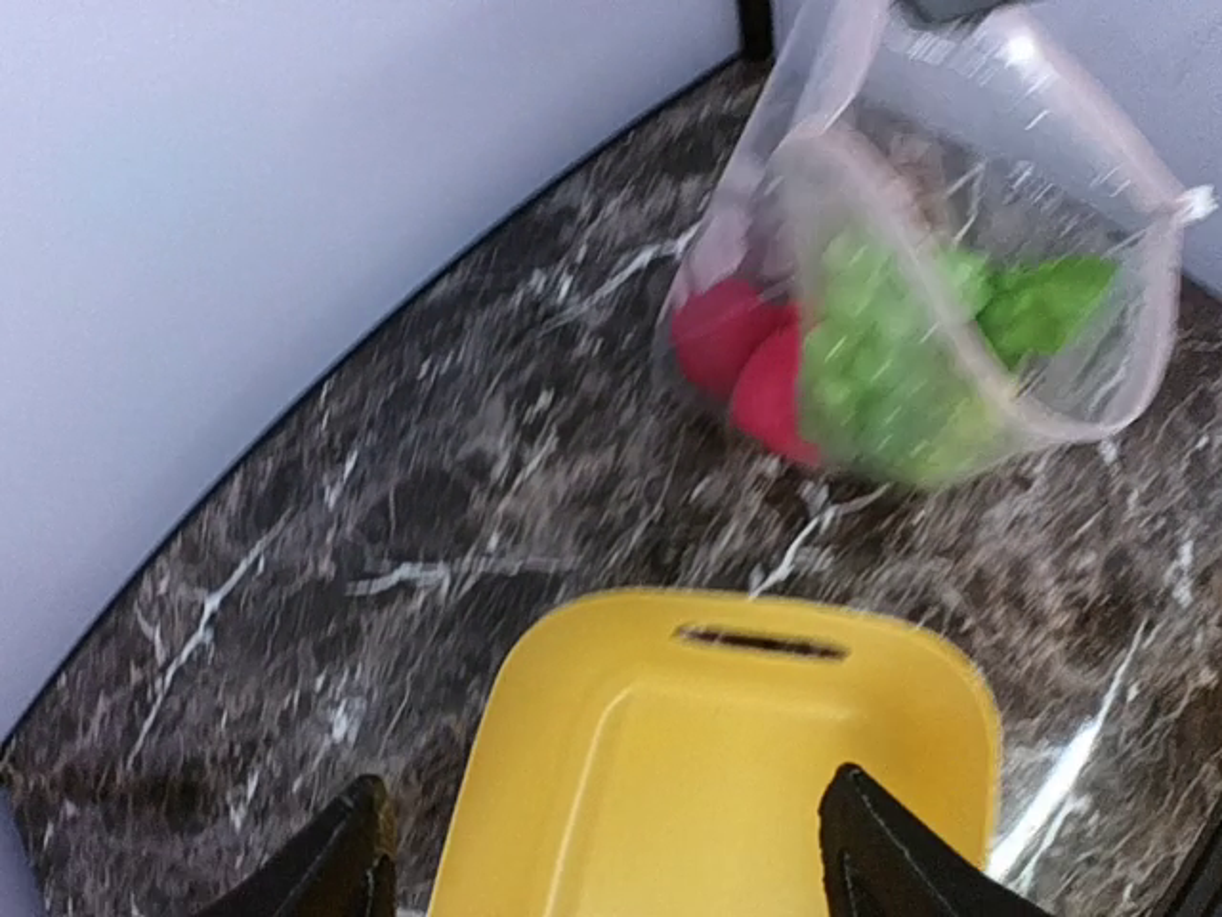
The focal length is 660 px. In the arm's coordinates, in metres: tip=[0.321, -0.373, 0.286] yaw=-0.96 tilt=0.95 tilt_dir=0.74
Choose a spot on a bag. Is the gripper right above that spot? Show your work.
Bag: at (927, 287)
Going straight down, the gripper lands at: (699, 800)
Offset right in the picture ≈ 0.083 m
Offset up in the picture ≈ 0.114 m
Picture right, in the arm's axes = (cos(yaw), sin(yaw)) = (cos(-0.96), sin(-0.96)) = (0.574, -0.819)
Picture up, in the arm's axes = (-sin(yaw), cos(yaw)) = (0.819, 0.574)
Move = offset right × picture right + offset up × picture up = 0.083 × (0.574, -0.819) + 0.114 × (0.819, 0.574) = (0.141, -0.003) m
Goal = tip + move = (0.321, -0.373) + (0.141, -0.003) = (0.462, -0.376) m
Distance to move = √(0.141² + (-0.003)²) = 0.141 m
Lined up (within 0.02 m)? 0.141 ≥ 0.02, so no
